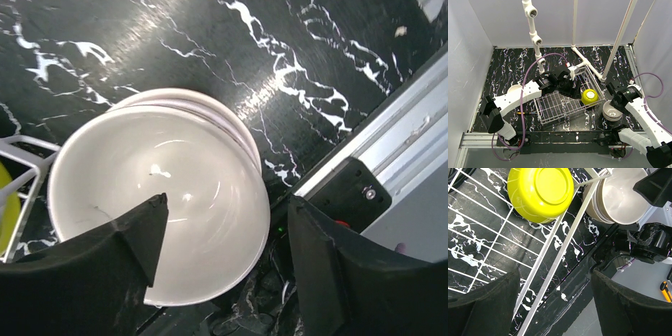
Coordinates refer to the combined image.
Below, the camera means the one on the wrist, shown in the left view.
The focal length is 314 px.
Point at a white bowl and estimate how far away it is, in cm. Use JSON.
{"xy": [173, 156], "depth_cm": 21.0}
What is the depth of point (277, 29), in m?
0.246
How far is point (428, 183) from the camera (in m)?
0.316
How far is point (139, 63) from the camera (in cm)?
23.7
